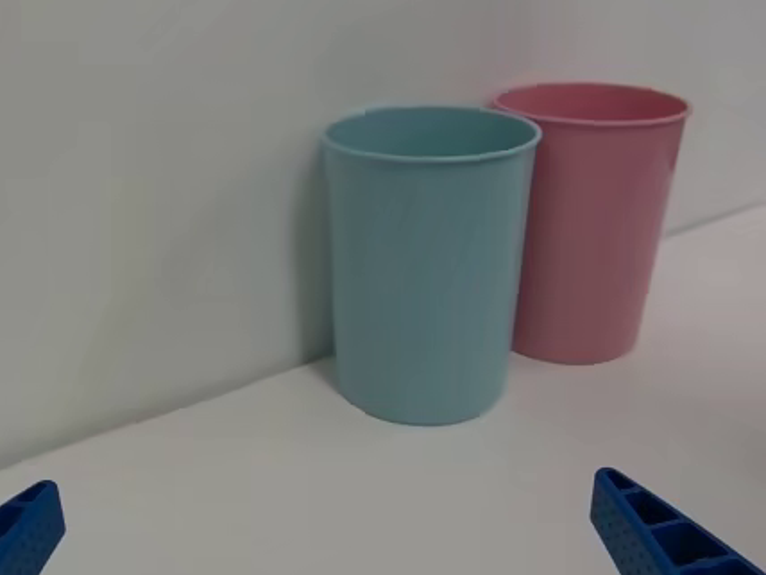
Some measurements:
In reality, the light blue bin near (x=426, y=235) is 5.6 in wide.
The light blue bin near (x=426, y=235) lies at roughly 19.4 in from the camera.
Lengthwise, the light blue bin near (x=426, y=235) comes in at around 10.5 in.
